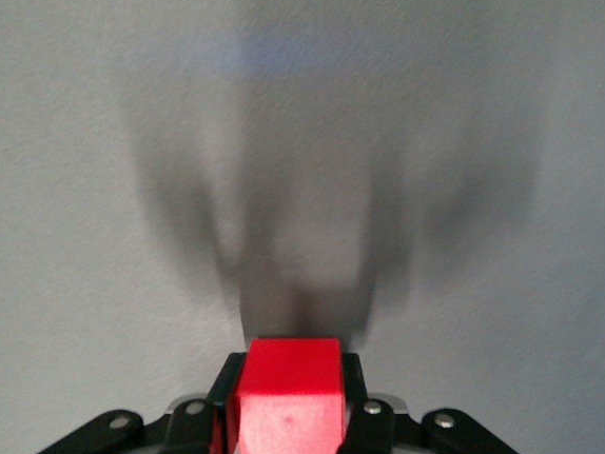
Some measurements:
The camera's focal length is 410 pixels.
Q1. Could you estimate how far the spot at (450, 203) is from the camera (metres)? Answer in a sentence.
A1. From where the picture was taken, the spot at (450, 203) is about 0.146 metres away.

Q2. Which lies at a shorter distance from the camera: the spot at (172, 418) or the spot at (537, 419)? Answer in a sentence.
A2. Looking at the spot at (172, 418) and the spot at (537, 419), what sits nearer the lens is the spot at (172, 418).

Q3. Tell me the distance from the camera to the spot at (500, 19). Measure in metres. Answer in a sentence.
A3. From the lens, the spot at (500, 19) is about 0.127 metres away.

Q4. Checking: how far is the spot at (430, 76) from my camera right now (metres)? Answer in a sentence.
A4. In camera coordinates, the spot at (430, 76) has a depth of 0.132 metres.

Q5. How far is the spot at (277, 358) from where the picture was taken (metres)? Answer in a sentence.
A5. The camera sees the spot at (277, 358) at a depth of 0.141 metres.

